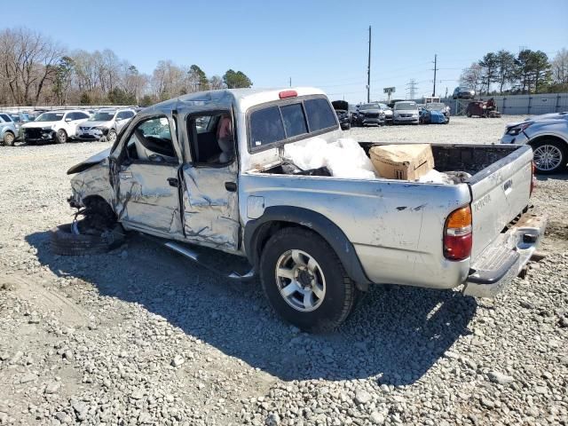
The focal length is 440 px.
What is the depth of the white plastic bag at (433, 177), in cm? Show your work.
Opposite edges: (418, 179), (453, 181)
Physical span ≈ 30.2 cm
Span in the image = sqrt((453 - 418)^2 + (181 - 179)^2) = 35 px
Distance = focal length * physical span / span in the image = 440 * 30.2 / 35 = 379.7 cm
